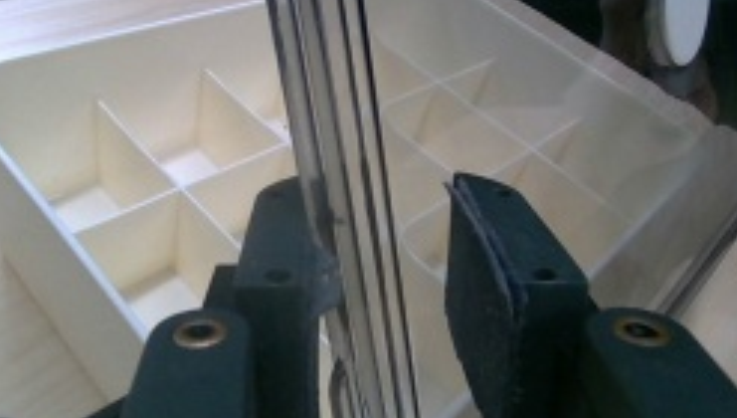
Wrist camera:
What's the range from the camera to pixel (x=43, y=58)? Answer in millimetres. 237 mm.
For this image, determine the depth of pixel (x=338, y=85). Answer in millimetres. 81 mm.
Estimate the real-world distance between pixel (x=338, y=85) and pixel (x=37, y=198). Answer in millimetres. 149 mm.
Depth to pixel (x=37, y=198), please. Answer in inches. 7.6 in.
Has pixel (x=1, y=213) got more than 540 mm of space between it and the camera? No.
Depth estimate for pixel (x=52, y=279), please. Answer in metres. 0.215 m.
